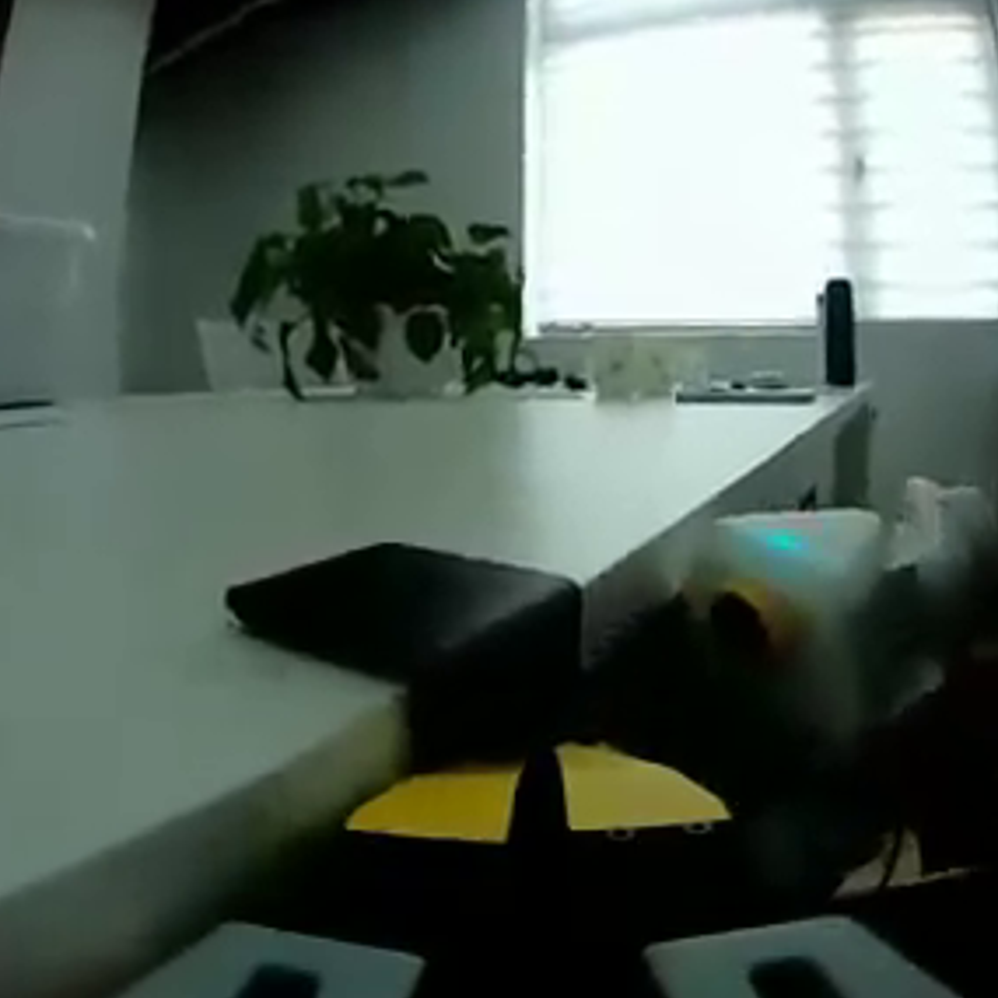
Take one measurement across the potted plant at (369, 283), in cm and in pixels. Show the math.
Actual size ≈ 39.3 cm
Endpoints: (239, 283), (520, 283)
Size in pixels = 520 − 239 = 281 px
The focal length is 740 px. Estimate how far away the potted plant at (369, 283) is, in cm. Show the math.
Distance = focal length × actual size / size in pixels = 740 × 39.3 / 281 = 103.5 cm
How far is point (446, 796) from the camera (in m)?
0.087
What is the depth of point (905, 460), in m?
2.046
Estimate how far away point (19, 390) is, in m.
0.775
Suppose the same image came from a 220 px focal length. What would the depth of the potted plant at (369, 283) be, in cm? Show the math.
Distance = focal length × actual size / size in pixels = 220 × 39.3 / 281 = 30.8 cm
